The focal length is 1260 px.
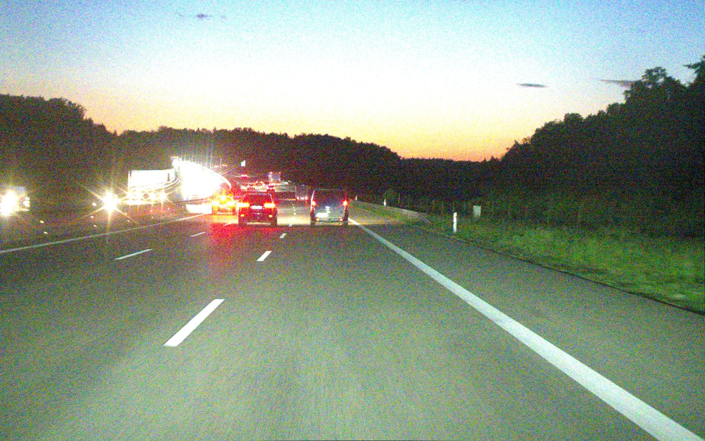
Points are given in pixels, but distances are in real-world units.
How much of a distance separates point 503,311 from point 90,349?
696 cm

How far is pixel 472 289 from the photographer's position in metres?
22.2

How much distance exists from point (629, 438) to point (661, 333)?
716 cm

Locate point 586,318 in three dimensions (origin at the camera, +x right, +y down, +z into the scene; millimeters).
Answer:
(3218, 1379, 17147)

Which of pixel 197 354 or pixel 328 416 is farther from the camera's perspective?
pixel 197 354

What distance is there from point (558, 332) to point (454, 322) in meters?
1.62

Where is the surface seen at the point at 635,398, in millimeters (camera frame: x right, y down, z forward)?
(2287, 1451, 10107)

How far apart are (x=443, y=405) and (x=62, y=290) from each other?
40.7ft

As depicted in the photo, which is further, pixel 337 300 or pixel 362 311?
pixel 337 300

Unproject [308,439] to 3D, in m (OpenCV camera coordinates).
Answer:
(-0.27, 1.44, 8.16)

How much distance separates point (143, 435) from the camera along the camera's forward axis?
8175 millimetres

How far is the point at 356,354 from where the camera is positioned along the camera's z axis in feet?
41.6

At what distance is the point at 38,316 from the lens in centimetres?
1619

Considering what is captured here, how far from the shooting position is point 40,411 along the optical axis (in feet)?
29.9

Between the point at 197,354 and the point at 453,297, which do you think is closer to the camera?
the point at 197,354

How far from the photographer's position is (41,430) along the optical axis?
8351 millimetres

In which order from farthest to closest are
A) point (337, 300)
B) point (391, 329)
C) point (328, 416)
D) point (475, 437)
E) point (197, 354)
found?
point (337, 300), point (391, 329), point (197, 354), point (328, 416), point (475, 437)

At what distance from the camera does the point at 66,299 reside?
18905mm

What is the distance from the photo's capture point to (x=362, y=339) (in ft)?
46.3

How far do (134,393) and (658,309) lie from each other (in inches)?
423

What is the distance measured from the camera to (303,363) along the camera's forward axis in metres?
11.9

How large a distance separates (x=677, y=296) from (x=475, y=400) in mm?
12889

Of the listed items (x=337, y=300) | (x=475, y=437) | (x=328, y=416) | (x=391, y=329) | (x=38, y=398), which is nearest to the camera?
(x=475, y=437)
